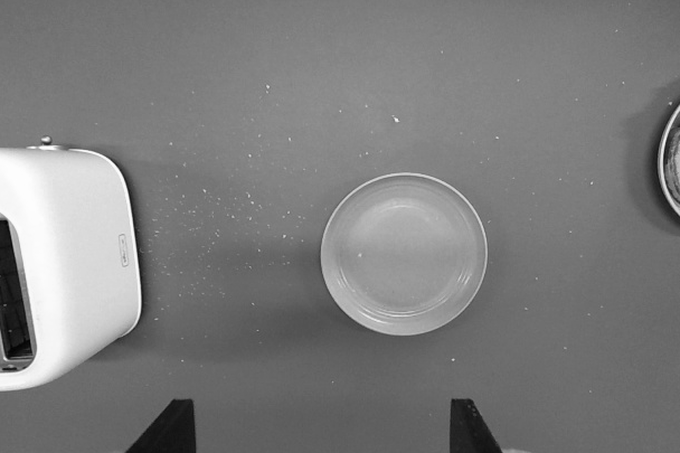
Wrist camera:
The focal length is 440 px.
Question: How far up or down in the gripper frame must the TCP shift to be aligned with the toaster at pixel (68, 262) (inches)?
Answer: 1.0 inches up

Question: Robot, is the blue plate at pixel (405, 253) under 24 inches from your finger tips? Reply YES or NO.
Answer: YES

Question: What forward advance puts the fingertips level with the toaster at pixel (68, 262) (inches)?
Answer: Approximately 9.3 inches

